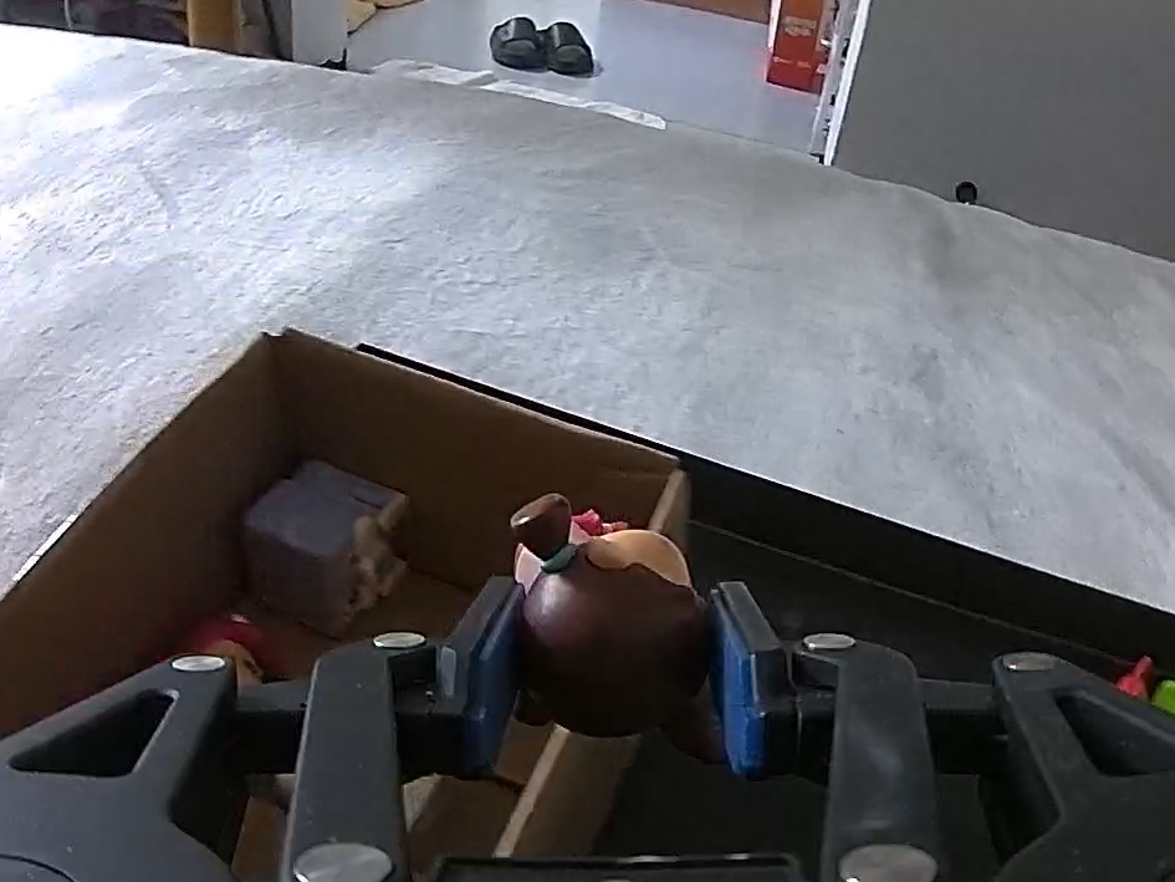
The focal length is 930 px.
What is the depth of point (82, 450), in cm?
37.0
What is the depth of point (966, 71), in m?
1.482
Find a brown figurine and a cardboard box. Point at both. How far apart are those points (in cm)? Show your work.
Brown figurine: pixel (617, 627), depth ≈ 11.8 cm
Cardboard box: pixel (112, 594), depth ≈ 24.2 cm
Gap across the image ≈ 15.5 cm
Depth gap = 24.2 - 11.8 = 12.4 cm
Straight-line distance = sqrt(gap across the image^2 + depth gap^2) = sqrt(15.5^2 + 12.4^2) = 19.8 cm
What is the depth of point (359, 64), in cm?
200.3
